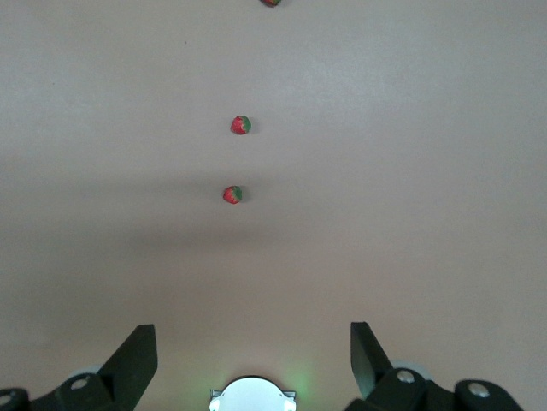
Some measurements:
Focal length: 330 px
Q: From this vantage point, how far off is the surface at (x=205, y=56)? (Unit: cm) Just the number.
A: 57.1
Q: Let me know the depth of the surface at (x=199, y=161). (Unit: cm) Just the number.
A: 61.9
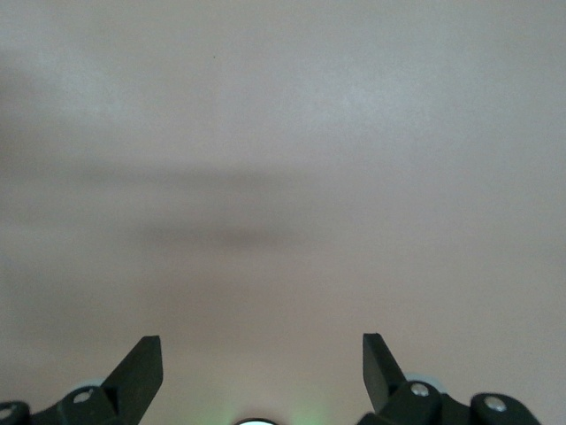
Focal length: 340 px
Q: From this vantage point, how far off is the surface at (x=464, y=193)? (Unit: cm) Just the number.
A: 56.5
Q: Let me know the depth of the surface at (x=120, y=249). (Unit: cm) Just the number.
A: 62.0
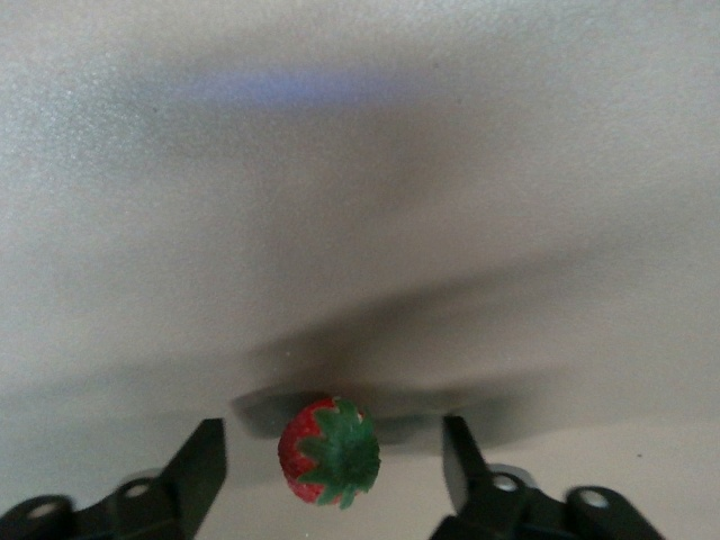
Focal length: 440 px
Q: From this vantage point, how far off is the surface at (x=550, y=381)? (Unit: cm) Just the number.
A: 14.1
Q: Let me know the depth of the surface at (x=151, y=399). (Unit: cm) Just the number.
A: 15.9
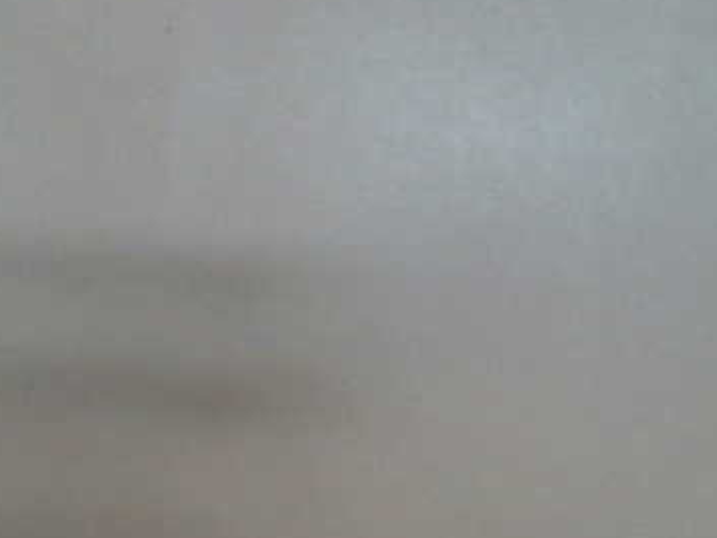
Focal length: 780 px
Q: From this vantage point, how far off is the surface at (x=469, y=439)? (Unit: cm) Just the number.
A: 59.7
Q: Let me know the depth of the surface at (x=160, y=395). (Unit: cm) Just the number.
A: 59.0
